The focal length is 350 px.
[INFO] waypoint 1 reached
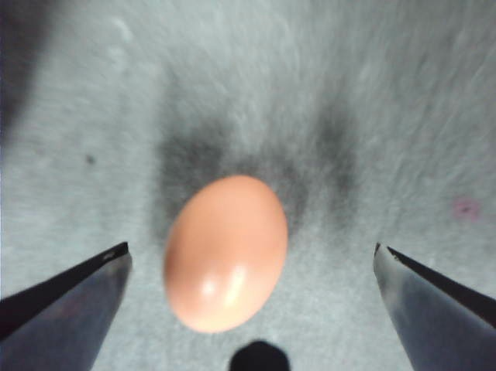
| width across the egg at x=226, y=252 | 4 cm. |
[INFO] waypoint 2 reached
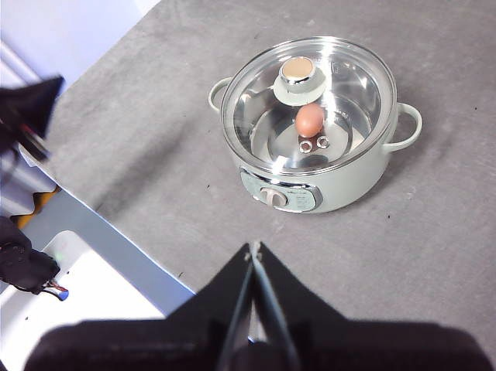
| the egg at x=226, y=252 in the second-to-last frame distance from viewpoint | 12 cm. |
